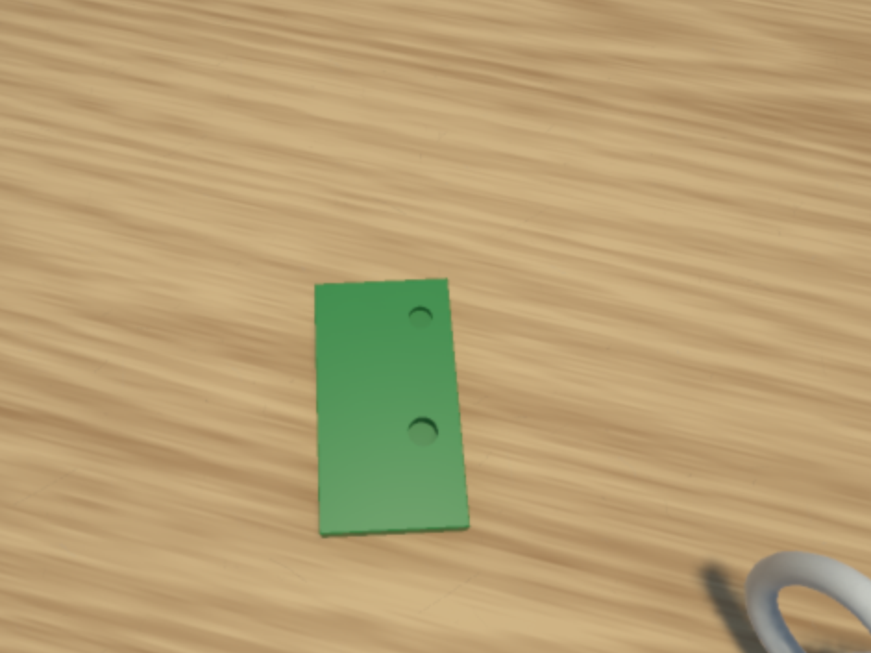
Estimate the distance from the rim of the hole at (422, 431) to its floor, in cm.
Approx. 1 centimeter
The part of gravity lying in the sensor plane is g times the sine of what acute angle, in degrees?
Approx. 23°
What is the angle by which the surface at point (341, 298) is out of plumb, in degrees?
Approx. 90°
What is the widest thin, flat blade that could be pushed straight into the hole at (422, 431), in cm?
Approx. 1 centimeter
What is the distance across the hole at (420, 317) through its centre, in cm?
Approx. 1 centimeter
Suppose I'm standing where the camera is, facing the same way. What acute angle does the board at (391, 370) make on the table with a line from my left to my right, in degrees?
Approx. 86°
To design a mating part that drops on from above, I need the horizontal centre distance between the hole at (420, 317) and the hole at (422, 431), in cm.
Approx. 5 centimeters
